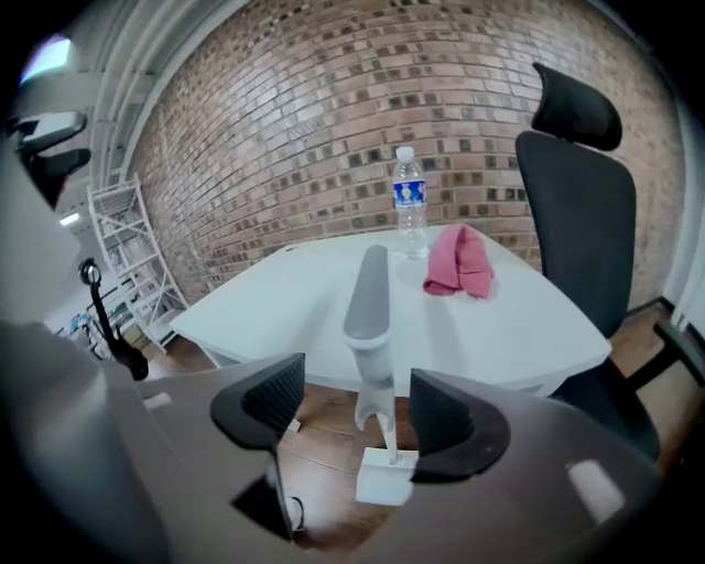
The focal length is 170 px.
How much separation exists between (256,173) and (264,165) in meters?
0.06

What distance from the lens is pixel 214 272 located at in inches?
41.13

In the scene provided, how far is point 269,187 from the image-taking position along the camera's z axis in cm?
65.3

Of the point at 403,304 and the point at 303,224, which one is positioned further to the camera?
the point at 303,224

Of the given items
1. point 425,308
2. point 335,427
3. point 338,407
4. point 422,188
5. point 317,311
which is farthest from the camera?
point 338,407

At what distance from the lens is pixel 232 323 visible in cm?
25.8

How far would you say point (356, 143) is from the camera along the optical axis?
505 millimetres

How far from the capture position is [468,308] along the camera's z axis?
0.19 m

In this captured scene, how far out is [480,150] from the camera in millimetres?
410

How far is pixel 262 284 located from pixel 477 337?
439 millimetres

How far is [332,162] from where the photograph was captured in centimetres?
55.5

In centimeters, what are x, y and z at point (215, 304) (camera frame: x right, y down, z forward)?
(-34.2, 6.8, 33.8)

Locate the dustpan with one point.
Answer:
(386, 481)

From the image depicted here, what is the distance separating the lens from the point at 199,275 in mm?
1127

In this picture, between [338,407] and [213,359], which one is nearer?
[213,359]

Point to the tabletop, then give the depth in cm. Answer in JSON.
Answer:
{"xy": [277, 303], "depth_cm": 29.5}

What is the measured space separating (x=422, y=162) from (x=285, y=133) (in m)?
0.55

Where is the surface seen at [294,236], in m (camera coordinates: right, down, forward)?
(-0.280, -0.192, 0.745)

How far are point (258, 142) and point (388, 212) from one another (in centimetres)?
65.3
